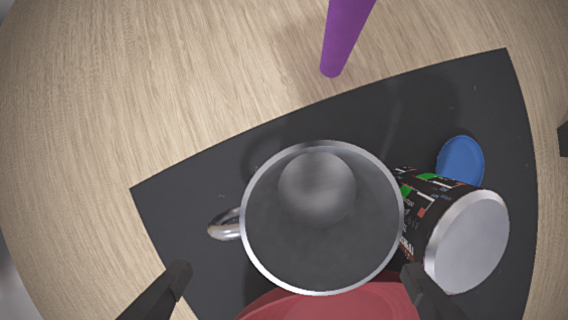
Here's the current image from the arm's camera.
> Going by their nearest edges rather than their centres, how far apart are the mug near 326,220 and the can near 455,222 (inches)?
approximately 0.2 in
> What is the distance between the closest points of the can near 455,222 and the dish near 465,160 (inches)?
approximately 0.3 in
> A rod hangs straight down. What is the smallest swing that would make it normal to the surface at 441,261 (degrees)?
approximately 0°
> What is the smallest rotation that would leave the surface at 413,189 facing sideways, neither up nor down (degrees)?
approximately 0°
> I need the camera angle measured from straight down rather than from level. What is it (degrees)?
approximately 7°
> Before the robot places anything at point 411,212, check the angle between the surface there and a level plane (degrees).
approximately 90°
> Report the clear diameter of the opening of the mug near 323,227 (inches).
approximately 3.5 in
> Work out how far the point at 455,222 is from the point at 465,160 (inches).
approximately 6.2 in
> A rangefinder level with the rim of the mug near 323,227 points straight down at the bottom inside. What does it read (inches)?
approximately 3.7 in
